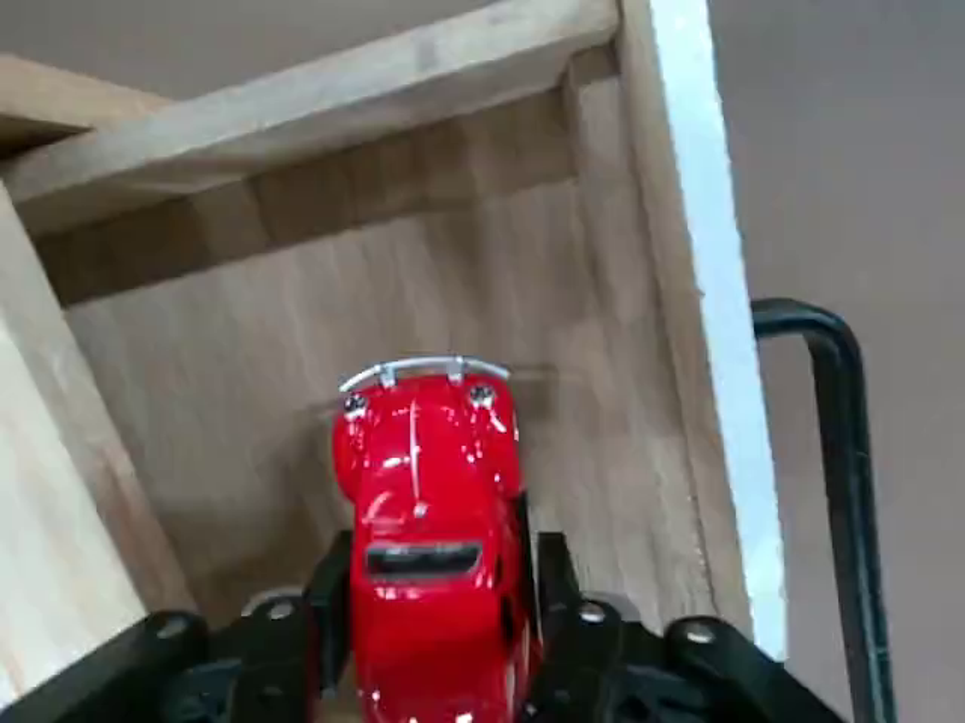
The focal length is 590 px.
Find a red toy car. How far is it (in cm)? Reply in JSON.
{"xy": [424, 445], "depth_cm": 12.9}
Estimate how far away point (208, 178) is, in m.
0.151
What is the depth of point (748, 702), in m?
0.083
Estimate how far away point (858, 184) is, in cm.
26.4
